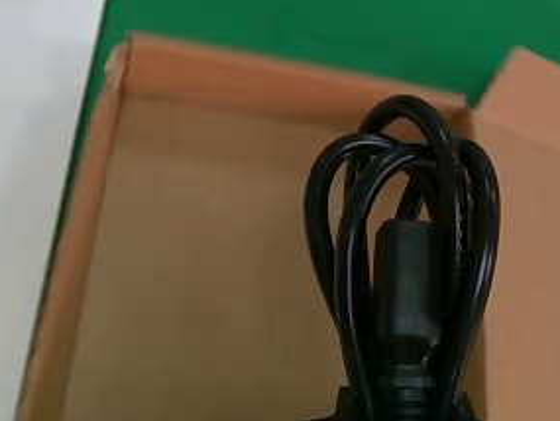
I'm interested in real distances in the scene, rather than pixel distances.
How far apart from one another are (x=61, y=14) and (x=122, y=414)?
204 mm

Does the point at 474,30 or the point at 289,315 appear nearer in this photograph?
the point at 289,315

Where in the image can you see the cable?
(401, 242)

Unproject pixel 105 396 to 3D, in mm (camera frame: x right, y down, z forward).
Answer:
(-75, 80, 355)

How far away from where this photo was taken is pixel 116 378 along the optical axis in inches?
14.16

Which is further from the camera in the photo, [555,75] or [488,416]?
[555,75]

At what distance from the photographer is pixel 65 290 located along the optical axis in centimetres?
35.9

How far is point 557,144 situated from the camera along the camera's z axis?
41.5 centimetres

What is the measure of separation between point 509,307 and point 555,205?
7.1 centimetres

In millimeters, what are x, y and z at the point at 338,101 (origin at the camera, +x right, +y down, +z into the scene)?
(31, -57, 400)

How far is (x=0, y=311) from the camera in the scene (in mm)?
357

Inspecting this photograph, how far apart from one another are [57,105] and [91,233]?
2.71 inches

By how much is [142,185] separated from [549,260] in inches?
8.26

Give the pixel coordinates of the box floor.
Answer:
(203, 321)

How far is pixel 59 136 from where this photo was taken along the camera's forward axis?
389mm

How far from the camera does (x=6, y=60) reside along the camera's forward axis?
1.294 feet

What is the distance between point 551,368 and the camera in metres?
0.37

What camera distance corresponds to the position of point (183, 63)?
1.238 feet

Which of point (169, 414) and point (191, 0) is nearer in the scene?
point (169, 414)
